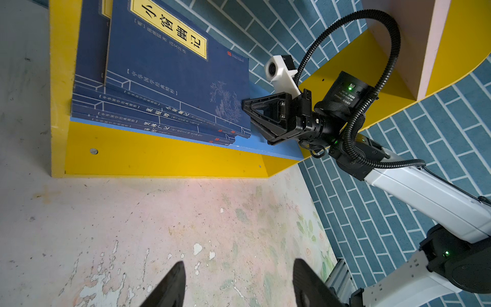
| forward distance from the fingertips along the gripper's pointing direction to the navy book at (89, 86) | 9.7cm. |
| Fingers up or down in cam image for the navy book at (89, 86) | Up. |
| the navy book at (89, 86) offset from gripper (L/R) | Left 12.2cm. |
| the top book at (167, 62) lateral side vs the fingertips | Left. |
